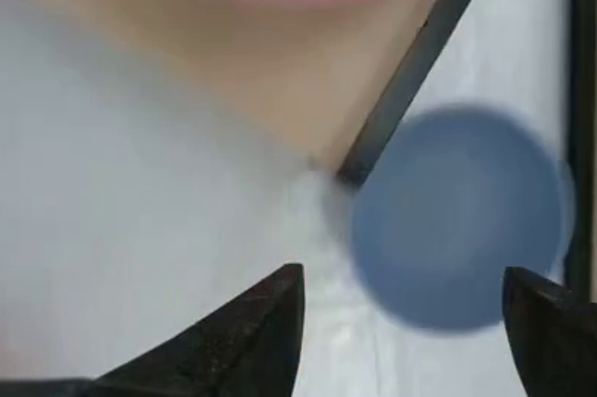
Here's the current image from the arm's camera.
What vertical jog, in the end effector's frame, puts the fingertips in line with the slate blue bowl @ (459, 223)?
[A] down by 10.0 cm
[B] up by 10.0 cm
A
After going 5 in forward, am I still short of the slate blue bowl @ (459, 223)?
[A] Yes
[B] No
A
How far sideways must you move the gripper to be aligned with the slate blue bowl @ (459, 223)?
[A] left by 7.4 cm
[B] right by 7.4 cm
B
